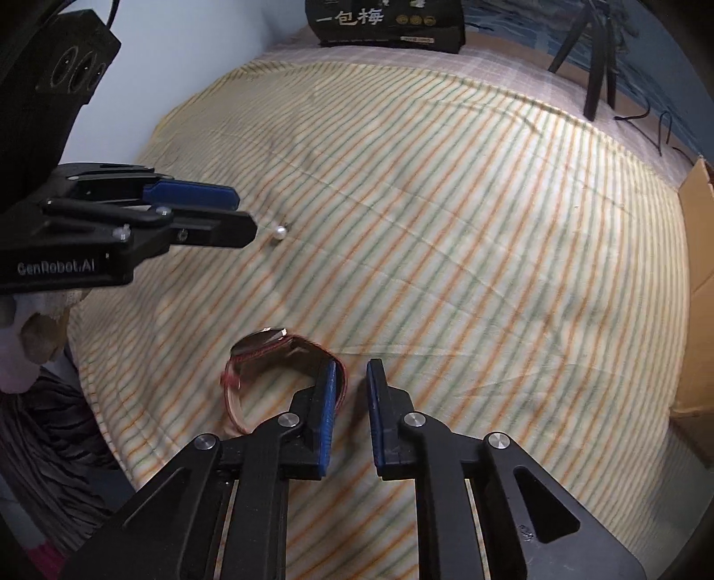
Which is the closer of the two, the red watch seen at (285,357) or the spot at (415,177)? red watch seen at (285,357)
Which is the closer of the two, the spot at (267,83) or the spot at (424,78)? spot at (424,78)
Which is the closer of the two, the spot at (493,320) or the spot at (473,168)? spot at (493,320)
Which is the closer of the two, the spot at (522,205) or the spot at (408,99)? spot at (522,205)
